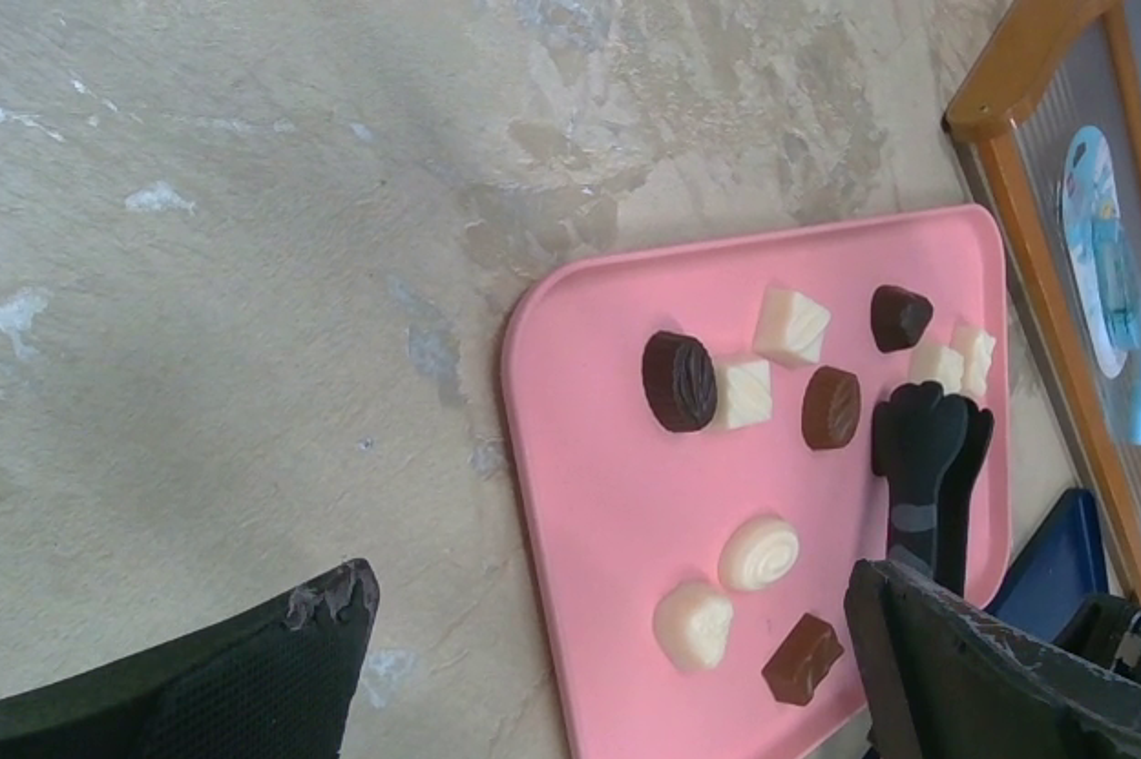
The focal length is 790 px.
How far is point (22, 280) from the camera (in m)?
0.16
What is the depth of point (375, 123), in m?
0.20
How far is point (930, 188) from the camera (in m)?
0.38
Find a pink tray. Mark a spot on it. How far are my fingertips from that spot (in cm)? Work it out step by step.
Where the fingertips would meet: pixel (627, 578), depth ≈ 14.8 cm
Pink tray: pixel (638, 493), depth ≈ 27.6 cm
Ahead = object depth - fingertip depth = 27.6 - 14.8 = 12.8 cm
Right of the fingertips ≈ -0.3 cm
Down from the fingertips ≈ -0.8 cm
Distance = √(ahead² + right² + down²) = √(12.8² + (-0.3)² + (-0.8)²) = 12.8 cm
